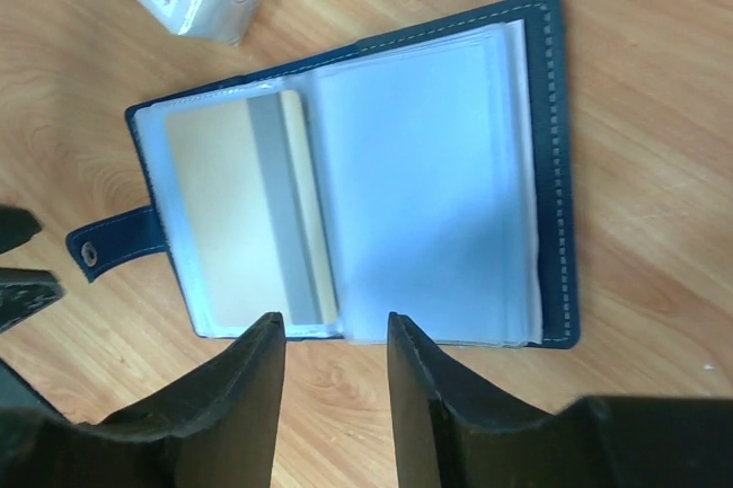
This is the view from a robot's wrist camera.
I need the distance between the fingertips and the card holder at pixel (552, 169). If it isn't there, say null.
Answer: 8.3 centimeters
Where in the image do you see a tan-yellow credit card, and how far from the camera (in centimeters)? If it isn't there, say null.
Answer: (233, 215), 18.2 centimeters
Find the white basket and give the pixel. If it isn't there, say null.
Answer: null
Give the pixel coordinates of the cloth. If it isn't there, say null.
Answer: null
